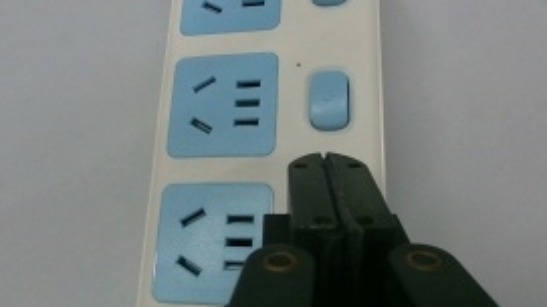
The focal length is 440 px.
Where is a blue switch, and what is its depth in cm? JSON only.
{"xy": [327, 83], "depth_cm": 13.0}
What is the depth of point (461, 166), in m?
0.147
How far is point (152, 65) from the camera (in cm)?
18.0
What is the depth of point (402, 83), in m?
0.159
